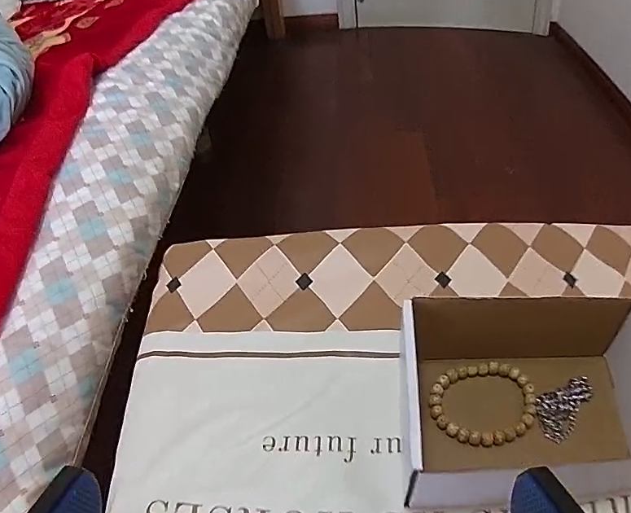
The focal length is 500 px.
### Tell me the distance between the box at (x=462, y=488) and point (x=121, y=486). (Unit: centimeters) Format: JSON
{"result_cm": 23.8}

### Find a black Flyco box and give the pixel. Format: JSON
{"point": null}

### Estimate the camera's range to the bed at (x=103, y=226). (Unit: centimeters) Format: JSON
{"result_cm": 51.6}

